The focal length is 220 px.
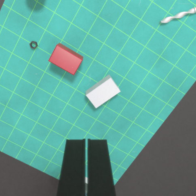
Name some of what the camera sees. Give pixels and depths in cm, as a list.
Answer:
- block (65, 58): 28.2 cm
- nut (31, 45): 30.3 cm

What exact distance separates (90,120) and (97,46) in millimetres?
115

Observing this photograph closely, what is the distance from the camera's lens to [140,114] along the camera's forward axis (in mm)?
347

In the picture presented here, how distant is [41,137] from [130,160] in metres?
0.156

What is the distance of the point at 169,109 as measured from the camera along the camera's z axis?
347 millimetres

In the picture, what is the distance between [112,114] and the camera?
34.5 cm

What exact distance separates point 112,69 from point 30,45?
0.122 m

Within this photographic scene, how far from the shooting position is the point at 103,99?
312mm

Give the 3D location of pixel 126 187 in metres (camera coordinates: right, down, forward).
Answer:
(0.051, 0.159, 0.391)

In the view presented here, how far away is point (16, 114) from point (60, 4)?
0.177m

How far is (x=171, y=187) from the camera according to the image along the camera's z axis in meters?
0.395

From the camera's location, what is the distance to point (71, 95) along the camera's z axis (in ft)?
1.089

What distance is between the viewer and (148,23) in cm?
30.4

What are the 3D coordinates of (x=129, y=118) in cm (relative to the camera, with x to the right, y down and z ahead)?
(4.9, 3.3, 34.9)

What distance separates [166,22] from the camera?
0.300m
